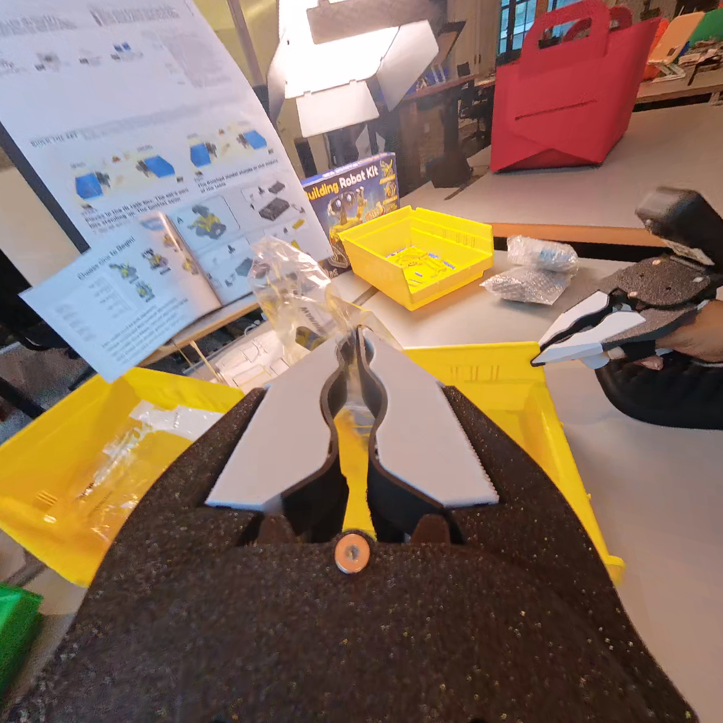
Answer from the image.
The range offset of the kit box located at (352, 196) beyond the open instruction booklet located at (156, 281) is 35.5 centimetres.
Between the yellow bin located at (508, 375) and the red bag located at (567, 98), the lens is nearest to the yellow bin.
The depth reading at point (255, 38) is 340.7 centimetres.
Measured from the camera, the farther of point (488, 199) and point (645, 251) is point (488, 199).
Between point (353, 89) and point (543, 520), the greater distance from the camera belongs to point (353, 89).
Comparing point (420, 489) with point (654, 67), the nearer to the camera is point (420, 489).
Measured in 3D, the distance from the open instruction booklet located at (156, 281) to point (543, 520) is 42.2 centimetres.
